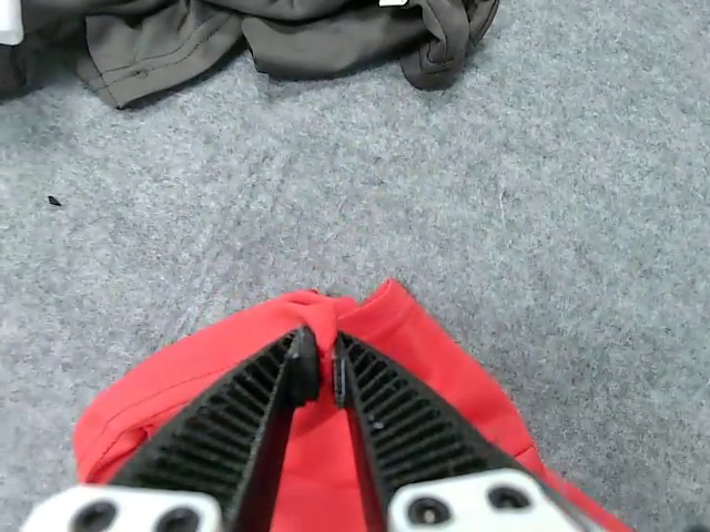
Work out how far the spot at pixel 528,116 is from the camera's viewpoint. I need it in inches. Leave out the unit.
11.0

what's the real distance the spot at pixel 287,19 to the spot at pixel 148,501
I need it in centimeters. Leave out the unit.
26.7

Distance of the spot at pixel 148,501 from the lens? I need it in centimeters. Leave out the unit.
7.2

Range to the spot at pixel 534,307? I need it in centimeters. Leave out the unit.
26.1

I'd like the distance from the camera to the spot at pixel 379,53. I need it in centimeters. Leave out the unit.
28.5

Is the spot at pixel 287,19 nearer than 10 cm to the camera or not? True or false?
false

